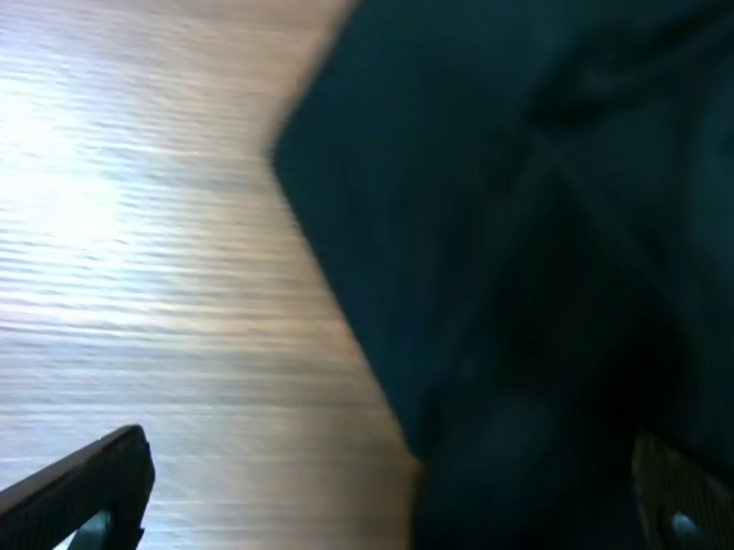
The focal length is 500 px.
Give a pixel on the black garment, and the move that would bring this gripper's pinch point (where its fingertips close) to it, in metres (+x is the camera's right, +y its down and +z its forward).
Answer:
[624,229], offset (0.085, -0.050, 0.072)

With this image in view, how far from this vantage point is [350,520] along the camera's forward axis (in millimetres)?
166

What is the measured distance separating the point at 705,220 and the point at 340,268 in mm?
130

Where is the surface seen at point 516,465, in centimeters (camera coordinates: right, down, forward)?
(5.2, 6.6, 16.8)

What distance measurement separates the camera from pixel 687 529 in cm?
7.7

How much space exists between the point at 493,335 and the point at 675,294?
0.225ft

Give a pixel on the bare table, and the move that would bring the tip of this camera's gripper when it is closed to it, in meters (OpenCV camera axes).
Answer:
[106,229], offset (-0.084, -0.048, 0.061)

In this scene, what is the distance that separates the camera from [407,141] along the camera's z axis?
0.16 meters

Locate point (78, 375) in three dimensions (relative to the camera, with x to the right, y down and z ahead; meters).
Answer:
(-0.089, 0.031, 0.157)

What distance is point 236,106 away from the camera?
0.514 ft

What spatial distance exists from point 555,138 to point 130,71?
0.447ft

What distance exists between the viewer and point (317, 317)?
16.2 centimetres

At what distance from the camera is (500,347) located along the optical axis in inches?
6.50

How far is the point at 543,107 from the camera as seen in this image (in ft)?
0.54

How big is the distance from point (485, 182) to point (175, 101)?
10.1 cm

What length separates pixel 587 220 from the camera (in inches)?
6.52
